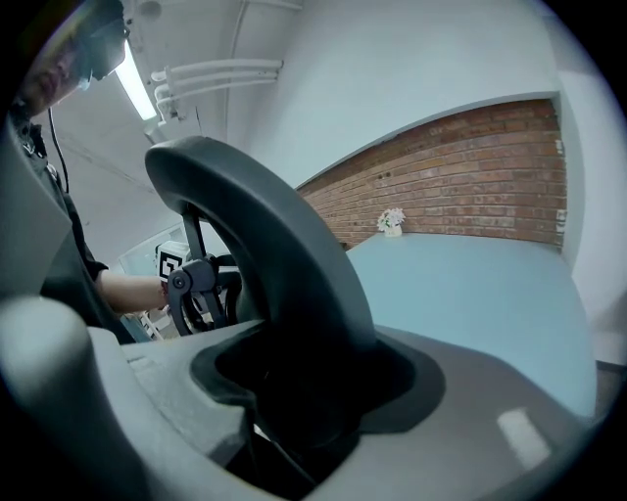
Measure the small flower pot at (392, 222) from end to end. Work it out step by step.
True size ≈ 19.9 cm
Edge pixels: (391, 208), (391, 236)
Apparent size = 236 - 208 = 28 px
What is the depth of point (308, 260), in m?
0.076
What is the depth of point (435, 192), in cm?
73.0
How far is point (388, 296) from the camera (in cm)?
51.5
